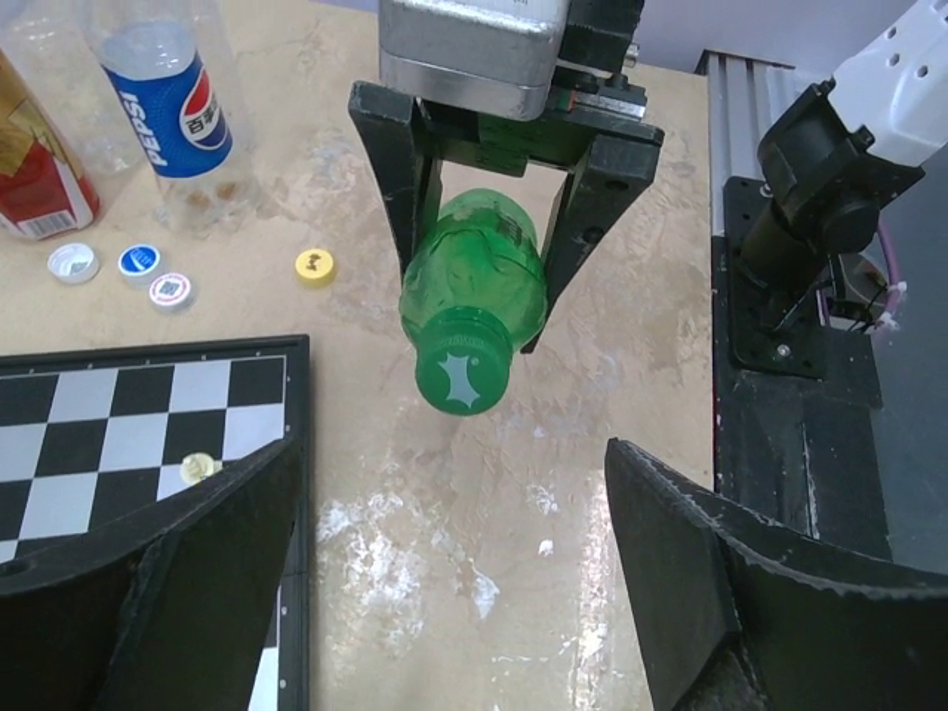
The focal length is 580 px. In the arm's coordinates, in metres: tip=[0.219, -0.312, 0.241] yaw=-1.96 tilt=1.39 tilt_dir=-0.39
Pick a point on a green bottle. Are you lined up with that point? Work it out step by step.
Green bottle: pixel (471, 273)
Going straight down, the gripper lands at: (451, 598)
Error right in the picture ≈ 0.006 m
Error up in the picture ≈ 0.080 m
Picture right, in the arm's axes = (cos(yaw), sin(yaw)) = (cos(-1.96), sin(-1.96)) = (-0.379, -0.925)
Picture up, in the arm's axes = (-sin(yaw), cos(yaw)) = (0.925, -0.379)
Move = error right × picture right + error up × picture up = 0.006 × (-0.379, -0.925) + 0.080 × (0.925, -0.379) = (0.072, -0.036) m
Goal = tip + move = (0.219, -0.312) + (0.072, -0.036) = (0.291, -0.348) m
Distance to move = √(0.072² + (-0.036)²) = 0.080 m
Lined up (within 0.02 m)? 0.080 ≥ 0.02, so no
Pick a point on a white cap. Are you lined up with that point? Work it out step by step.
White cap: pixel (68, 262)
Going straight down, the gripper lands at: (451, 598)
Error right in the picture ≈ -0.291 m
Error up in the picture ≈ 0.227 m
Picture right, in the arm's axes = (cos(yaw), sin(yaw)) = (cos(-1.96), sin(-1.96)) = (-0.379, -0.925)
Picture up, in the arm's axes = (-sin(yaw), cos(yaw)) = (0.925, -0.379)
Move = error right × picture right + error up × picture up = -0.291 × (-0.379, -0.925) + 0.227 × (0.925, -0.379) = (0.320, 0.183) m
Goal = tip + move = (0.219, -0.312) + (0.320, 0.183) = (0.539, -0.129) m
Distance to move = √(0.320² + 0.183²) = 0.369 m
Lined up (within 0.02 m)? 0.369 ≥ 0.02, so no
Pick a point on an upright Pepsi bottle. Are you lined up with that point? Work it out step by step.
Upright Pepsi bottle: pixel (168, 104)
Going straight down, the gripper lands at: (451, 598)
Error right in the picture ≈ -0.182 m
Error up in the picture ≈ 0.262 m
Picture right, in the arm's axes = (cos(yaw), sin(yaw)) = (cos(-1.96), sin(-1.96)) = (-0.379, -0.925)
Picture up, in the arm's axes = (-sin(yaw), cos(yaw)) = (0.925, -0.379)
Move = error right × picture right + error up × picture up = -0.182 × (-0.379, -0.925) + 0.262 × (0.925, -0.379) = (0.311, 0.069) m
Goal = tip + move = (0.219, -0.312) + (0.311, 0.069) = (0.530, -0.243) m
Distance to move = √(0.311² + 0.069²) = 0.319 m
Lined up (within 0.02 m)? 0.319 ≥ 0.02, so no
